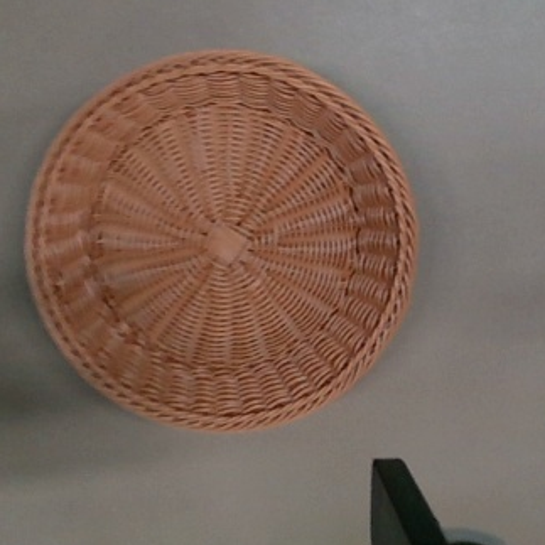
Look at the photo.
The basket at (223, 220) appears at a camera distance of 0.534 m.
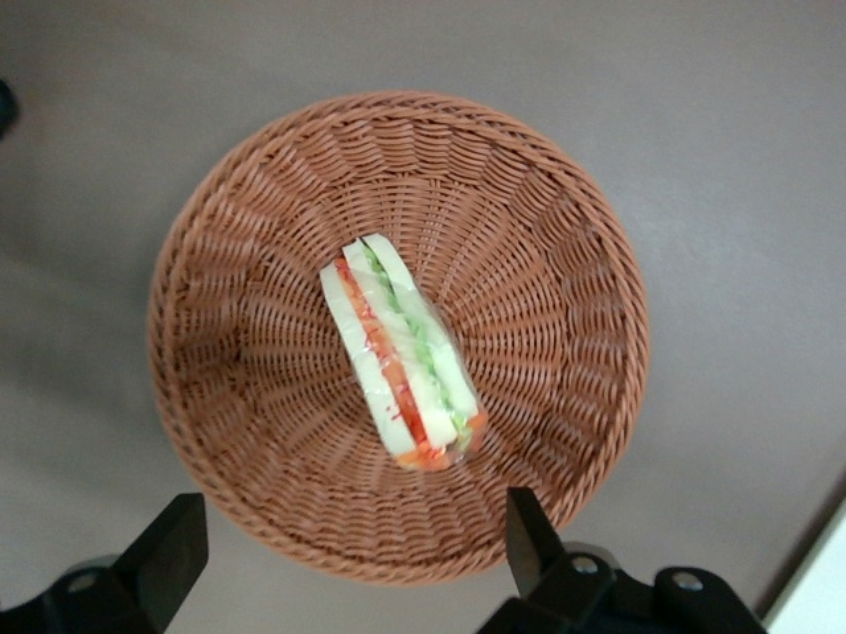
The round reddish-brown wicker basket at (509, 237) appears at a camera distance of 0.330 m.
